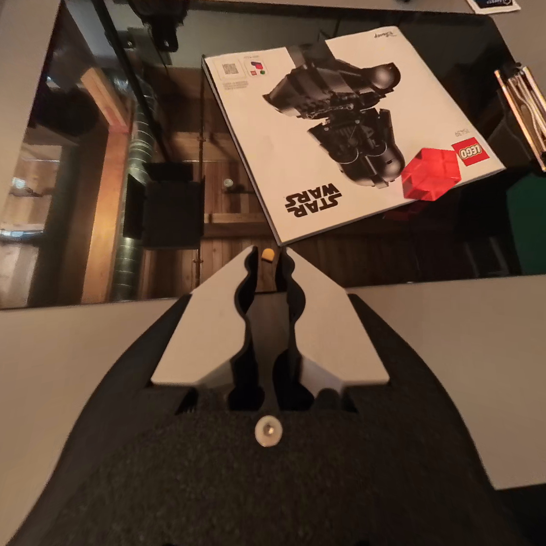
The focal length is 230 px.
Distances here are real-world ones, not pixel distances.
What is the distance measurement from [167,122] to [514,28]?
1.254ft

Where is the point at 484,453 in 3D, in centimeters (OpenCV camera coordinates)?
(12.1, 10.3, 13.1)

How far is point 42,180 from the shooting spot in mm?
158

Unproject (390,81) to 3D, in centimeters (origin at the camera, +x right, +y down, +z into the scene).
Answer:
(10.4, -17.1, 20.4)

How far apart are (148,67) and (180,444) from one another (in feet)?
0.88

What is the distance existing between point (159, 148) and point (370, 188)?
0.16m

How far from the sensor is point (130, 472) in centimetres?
4.4

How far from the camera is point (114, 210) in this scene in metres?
0.15

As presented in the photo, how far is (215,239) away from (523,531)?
0.772ft

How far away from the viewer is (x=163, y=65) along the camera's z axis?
19.6 cm

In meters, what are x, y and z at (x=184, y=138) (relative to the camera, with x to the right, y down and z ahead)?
(-0.068, -0.103, 0.176)

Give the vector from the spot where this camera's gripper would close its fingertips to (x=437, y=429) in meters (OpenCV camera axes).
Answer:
(0.039, 0.051, -0.099)

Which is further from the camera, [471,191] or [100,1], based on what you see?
[100,1]

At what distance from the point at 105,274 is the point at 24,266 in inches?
1.91

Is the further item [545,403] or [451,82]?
[451,82]

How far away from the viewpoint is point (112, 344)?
0.13 m

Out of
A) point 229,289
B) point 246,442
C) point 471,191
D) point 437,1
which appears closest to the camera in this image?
point 246,442

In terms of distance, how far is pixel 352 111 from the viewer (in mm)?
192

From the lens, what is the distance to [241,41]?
0.21 m

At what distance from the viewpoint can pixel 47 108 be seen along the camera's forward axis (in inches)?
6.89

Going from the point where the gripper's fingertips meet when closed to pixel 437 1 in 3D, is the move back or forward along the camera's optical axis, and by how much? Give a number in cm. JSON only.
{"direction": "forward", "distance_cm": 10.0}

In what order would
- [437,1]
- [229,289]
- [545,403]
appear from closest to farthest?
1. [229,289]
2. [545,403]
3. [437,1]

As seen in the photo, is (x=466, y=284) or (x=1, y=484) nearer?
(x=1, y=484)

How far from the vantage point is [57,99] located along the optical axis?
0.18 meters

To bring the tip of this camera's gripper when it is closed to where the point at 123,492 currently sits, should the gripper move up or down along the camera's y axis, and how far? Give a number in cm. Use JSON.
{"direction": "down", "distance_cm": 5.5}

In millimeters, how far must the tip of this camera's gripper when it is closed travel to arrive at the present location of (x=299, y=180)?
59

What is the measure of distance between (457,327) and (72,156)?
0.29 metres
